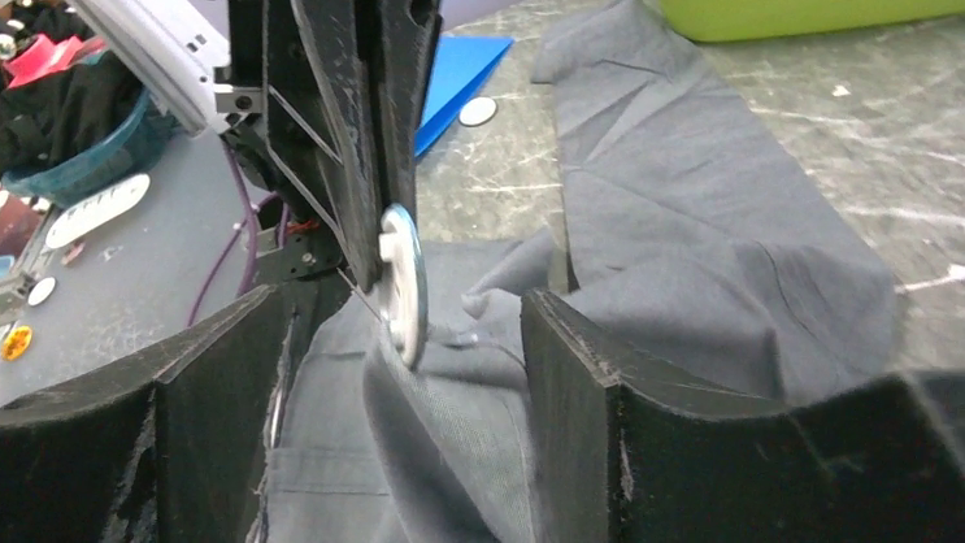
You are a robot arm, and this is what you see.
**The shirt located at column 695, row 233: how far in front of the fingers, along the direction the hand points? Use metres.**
Close to 0.186 metres.

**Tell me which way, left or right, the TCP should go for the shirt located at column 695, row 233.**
Right for the shirt located at column 695, row 233.

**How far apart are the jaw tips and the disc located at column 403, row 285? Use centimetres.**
That's about 0.4 centimetres.

